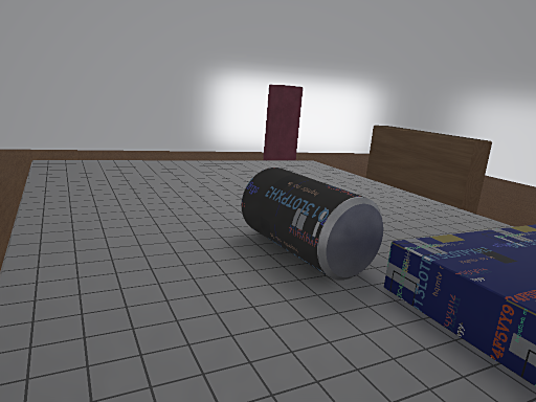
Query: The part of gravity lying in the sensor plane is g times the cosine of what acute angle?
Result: 15 degrees
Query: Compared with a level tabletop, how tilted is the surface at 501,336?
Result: 90 degrees
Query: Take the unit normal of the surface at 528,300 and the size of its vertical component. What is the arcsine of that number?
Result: 89 degrees
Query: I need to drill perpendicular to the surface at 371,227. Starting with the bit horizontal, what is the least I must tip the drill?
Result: 0 degrees
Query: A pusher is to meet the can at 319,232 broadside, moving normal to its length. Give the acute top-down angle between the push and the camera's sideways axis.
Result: 34 degrees
